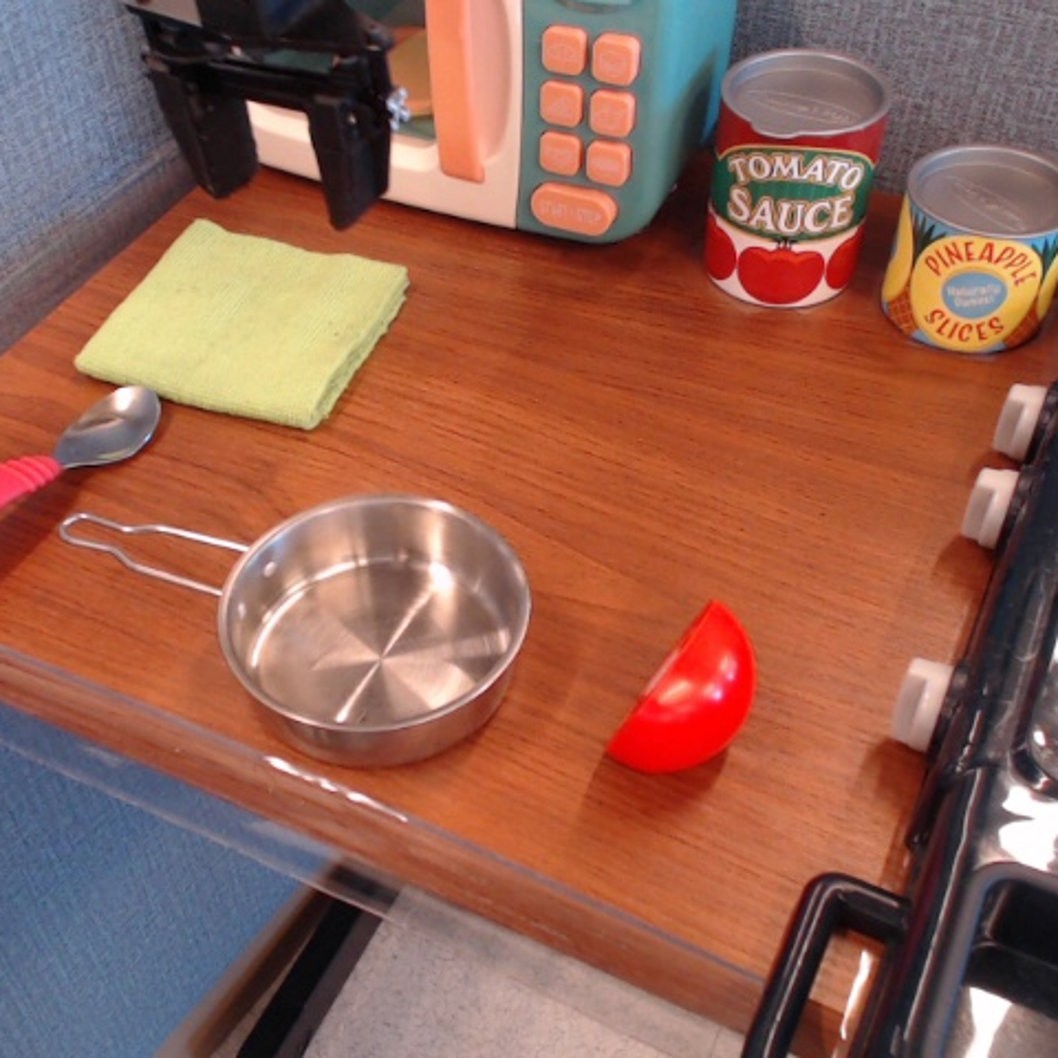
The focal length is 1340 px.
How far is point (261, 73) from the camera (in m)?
0.44
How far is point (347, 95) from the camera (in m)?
0.42
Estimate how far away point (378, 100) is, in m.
0.42
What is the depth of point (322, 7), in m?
0.43
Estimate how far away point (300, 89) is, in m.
0.43
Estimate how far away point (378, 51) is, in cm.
41.0
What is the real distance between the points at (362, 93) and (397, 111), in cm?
1.2
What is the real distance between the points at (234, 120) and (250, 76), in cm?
3.6
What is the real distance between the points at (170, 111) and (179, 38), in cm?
2.4
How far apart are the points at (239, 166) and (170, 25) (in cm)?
5.9
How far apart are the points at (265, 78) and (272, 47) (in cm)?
2.1
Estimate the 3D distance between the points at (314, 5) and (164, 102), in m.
0.06
